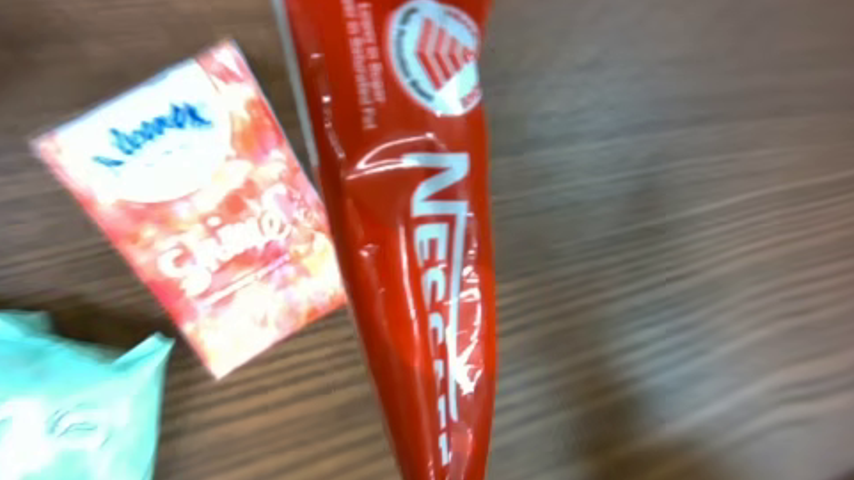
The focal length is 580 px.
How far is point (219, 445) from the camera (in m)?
0.195
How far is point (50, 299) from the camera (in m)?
0.161
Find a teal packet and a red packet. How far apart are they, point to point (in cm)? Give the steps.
Teal packet: at (15, 408), depth ≈ 13.9 cm
Red packet: at (176, 164), depth ≈ 13.8 cm
Gap across the image ≈ 7.1 cm
Depth gap = 13.9 − 13.8 = 0.1 cm
Straight-line distance = √(gap across the image² + depth gap²) = √(7.1² + 0.1²) = 7.1 cm
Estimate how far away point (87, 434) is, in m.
0.146
